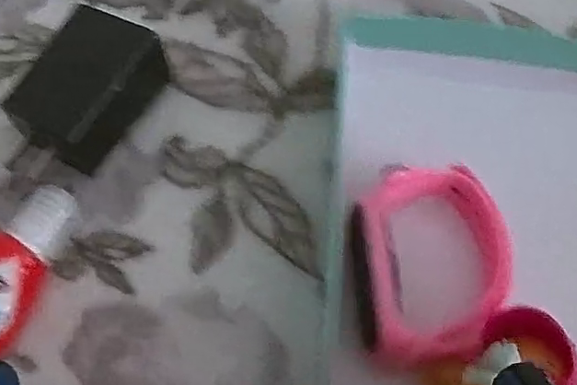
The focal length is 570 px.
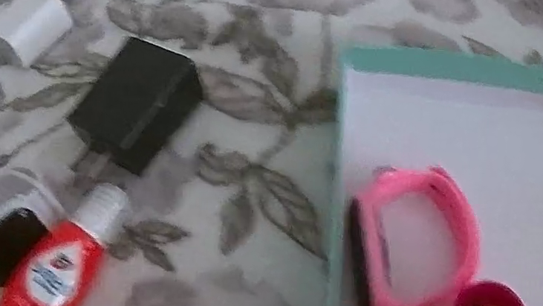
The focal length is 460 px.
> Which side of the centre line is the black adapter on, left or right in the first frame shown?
left
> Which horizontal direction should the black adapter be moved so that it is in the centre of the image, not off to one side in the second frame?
right
